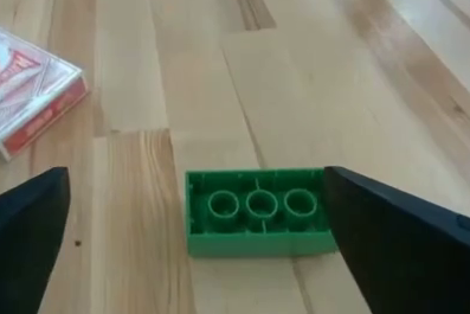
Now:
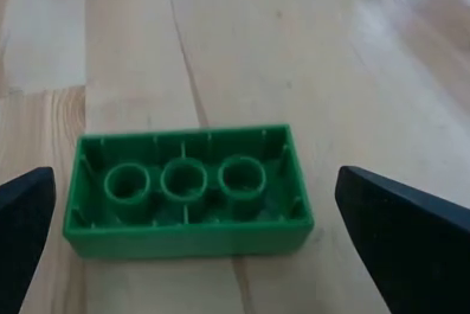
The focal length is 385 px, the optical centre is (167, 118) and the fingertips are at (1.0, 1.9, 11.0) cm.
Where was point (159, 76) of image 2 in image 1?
[224, 123]
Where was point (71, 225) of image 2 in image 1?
[190, 232]
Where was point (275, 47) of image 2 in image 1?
[309, 104]
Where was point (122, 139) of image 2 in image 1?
[217, 174]
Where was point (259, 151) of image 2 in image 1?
[310, 185]
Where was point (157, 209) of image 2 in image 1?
[241, 222]
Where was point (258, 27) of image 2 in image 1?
[296, 87]
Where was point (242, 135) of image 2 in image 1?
[298, 174]
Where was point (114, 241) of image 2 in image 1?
[215, 243]
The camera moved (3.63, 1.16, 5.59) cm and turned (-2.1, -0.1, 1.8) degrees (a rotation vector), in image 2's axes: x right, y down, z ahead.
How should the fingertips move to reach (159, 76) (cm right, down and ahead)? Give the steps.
In image 1: (224, 123)
Lens distortion: small
With the camera's turn undone = (224, 123) rotated by (2.1, 0.1, -1.8) degrees = (225, 107)
Disparity in x = 225 - 159 = 66 px
Pixels from centre = 225 - 167 = 58 px
Depth = (focal length * move right - pixels from centre * move ahead) / disparity = (385 * 3.63 - 58 * 5.59) / 66 = (1397.55 - 324.22) / 66 = 1073.33 / 66 = 16.3 cm
Right of the camera = (x - centre x) * depth / focal length = (159 - 167) * 16.3 / 385 = -0.3 cm
Down from the camera = (y - centre y) * depth / focal length = (76 - 118) * 16.3 / 385 = -1.8 cm
From the fingertips = (right, down, depth) - fingertips = (-0.3, -1.8, 16.3) - (1.0, 1.9, 11.0) = (-1.3, -3.7, 5.3) cm
Is that point where the fingertips would close? no
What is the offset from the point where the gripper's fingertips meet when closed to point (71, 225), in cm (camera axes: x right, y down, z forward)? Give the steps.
In image 1: (190, 232)
Lens distortion: small
With the camera's turn undone = (190, 232) rotated by (2.1, 0.1, -1.8) degrees = (194, 216)
Disparity in x = 194 - 71 = 123 px
Pixels from centre = 194 - 167 = 27 px
Depth = (focal length * move right - pixels from centre * move ahead) / disparity = (385 * 3.63 - 27 * 5.59) / 123 = (1397.55 - 150.93) / 123 = 1246.62 / 123 = 10.1 cm
Right of the camera = (x - centre x) * depth / focal length = (71 - 167) * 10.1 / 385 = -2.5 cm
Down from the camera = (y - centre y) * depth / focal length = (225 - 118) * 10.1 / 385 = 2.8 cm
From the fingertips = (right, down, depth) - fingertips = (-2.5, 2.8, 10.1) - (1.0, 1.9, 11.0) = (-3.5, 0.9, -0.9) cm
Is that point where the fingertips would close? maybe
